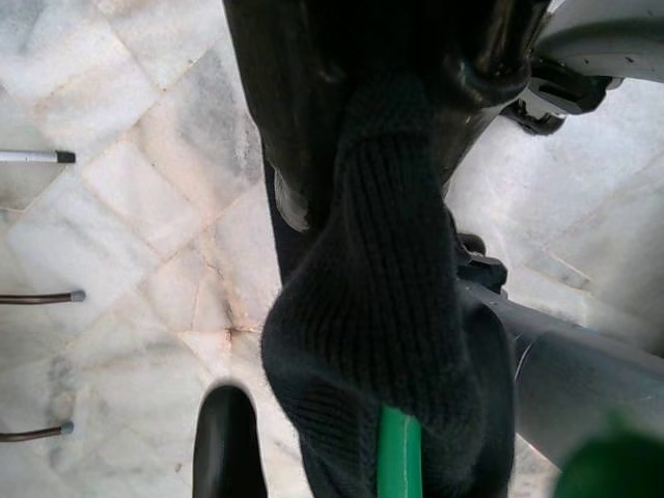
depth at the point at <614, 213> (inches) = 28
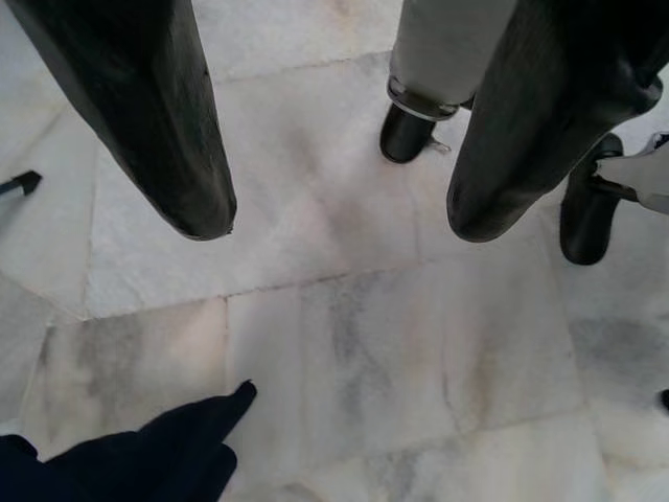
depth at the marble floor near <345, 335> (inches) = 24
